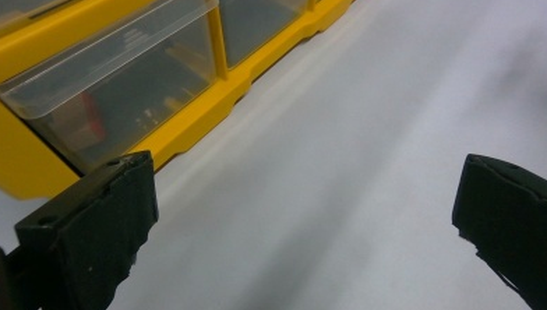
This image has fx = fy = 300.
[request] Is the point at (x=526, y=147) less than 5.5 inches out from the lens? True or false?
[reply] False
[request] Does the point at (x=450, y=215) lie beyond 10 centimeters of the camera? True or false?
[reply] True
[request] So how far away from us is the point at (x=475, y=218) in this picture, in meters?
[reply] 0.081 meters
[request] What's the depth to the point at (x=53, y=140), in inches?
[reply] 5.6 inches
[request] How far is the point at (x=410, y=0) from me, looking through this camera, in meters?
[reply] 0.346 meters
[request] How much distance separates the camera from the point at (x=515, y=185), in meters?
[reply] 0.070 meters
